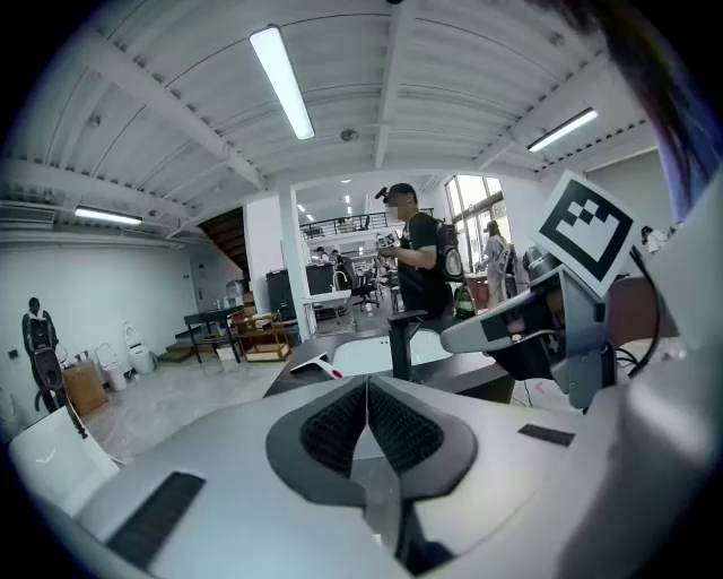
Question: the surface at column 428, row 138 vs the surface at column 414, row 270, which is further away
Answer: I'd go with the surface at column 428, row 138.

Question: the surface at column 498, row 215 vs the surface at column 210, row 326, which is further away
Answer: I'd go with the surface at column 498, row 215.

Question: From where this photo was taken, how far away is the surface at column 238, row 347 (centimeters)? A rough figure will do.
Answer: 255 cm.

Question: Tell me how far into the scene the surface at column 227, row 184 sits, measured from the camera. Use centimeters. A rough figure will do.
Answer: Depth: 211 cm.

Question: Checking: how far is the surface at column 322, row 299 from my camera right now (centimeters)? A rough figure will do.
Answer: Looks like 244 cm.

Question: Estimate the real-world distance between the surface at column 238, row 347 and the surface at column 428, row 138. Use centimeters. A rough figure will do.
Answer: They're about 454 cm apart.

